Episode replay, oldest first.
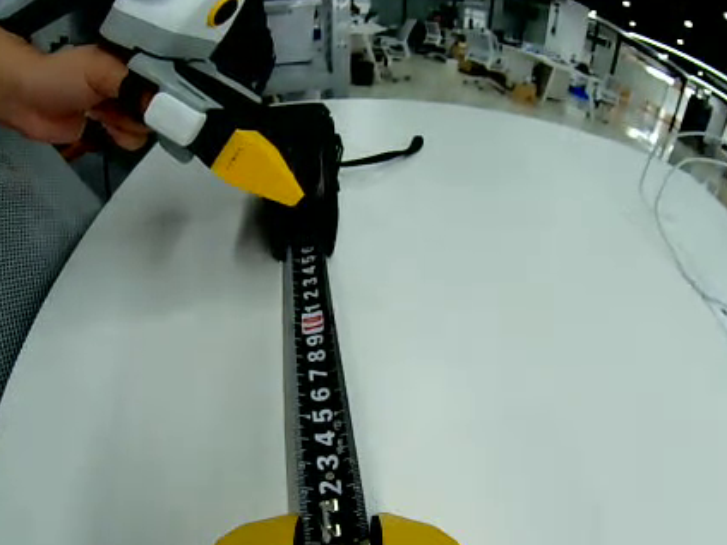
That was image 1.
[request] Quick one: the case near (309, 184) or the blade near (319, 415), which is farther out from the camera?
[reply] the case
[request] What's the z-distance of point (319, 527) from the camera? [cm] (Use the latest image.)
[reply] 9.3 cm
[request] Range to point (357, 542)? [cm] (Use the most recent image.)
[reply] 9.2 cm
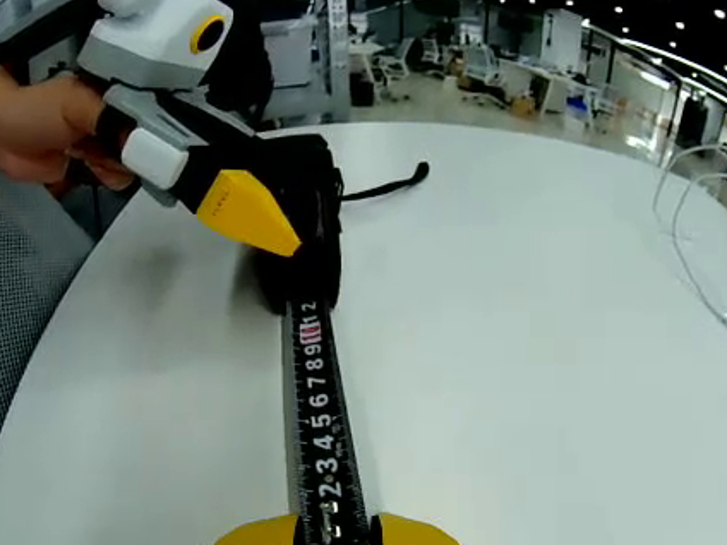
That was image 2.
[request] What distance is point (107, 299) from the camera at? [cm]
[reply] 21.1 cm
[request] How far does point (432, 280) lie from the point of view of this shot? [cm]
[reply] 22.4 cm
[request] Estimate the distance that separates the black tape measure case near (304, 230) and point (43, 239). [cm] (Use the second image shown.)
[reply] 25.5 cm
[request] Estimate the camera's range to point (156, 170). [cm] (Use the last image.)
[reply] 15.1 cm
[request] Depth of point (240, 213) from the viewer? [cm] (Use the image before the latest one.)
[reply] 26.0 cm
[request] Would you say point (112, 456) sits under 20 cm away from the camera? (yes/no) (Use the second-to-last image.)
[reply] yes
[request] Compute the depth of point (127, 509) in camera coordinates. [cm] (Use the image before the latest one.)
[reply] 10.3 cm
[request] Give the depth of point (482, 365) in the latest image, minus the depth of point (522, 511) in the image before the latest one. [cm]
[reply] 5.8 cm
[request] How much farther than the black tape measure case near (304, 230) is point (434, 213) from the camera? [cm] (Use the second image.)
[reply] 11.1 cm
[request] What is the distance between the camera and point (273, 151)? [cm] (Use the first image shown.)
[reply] 18.7 cm
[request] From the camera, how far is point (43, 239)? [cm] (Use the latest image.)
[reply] 22.9 cm
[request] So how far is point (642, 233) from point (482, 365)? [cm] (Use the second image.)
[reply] 29.1 cm
